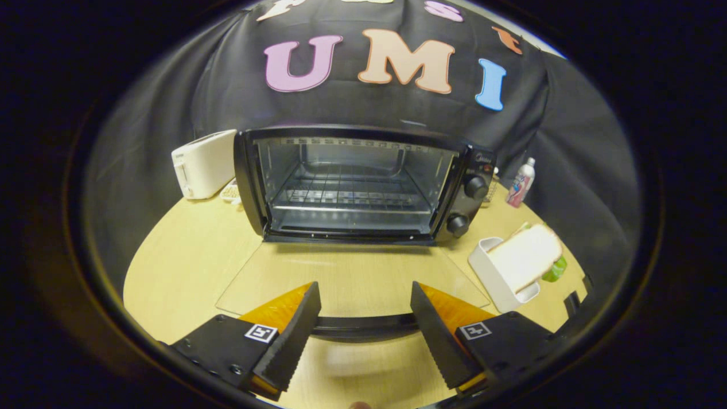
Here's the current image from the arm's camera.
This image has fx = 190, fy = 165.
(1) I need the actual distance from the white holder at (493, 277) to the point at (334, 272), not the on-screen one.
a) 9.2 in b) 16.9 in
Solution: a
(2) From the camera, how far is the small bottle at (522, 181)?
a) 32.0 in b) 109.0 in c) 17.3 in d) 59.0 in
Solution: c
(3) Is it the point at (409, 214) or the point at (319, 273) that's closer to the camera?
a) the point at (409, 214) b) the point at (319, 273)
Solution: b
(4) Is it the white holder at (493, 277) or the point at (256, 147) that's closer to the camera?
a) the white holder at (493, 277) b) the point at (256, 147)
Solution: b
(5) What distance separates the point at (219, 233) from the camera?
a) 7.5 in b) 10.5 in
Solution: b
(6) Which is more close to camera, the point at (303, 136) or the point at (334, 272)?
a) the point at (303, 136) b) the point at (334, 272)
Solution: a
